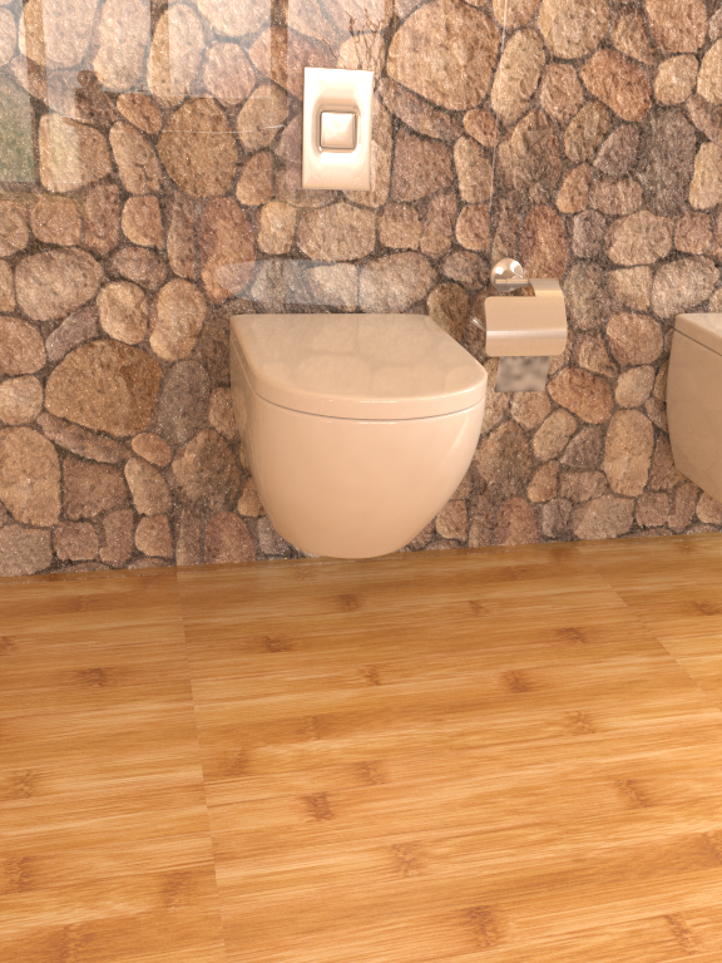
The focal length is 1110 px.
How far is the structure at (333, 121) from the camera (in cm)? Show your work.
Opposite edges: (338, 69), (336, 189)
Actual span ≈ 20.7 cm
Span in pixels = √((338 - 336)² + (189 - 69)²) = 120 px
Distance from the camera = focal length · actual span / span in pixels = 1110 · 20.7 / 120 = 191.5 cm
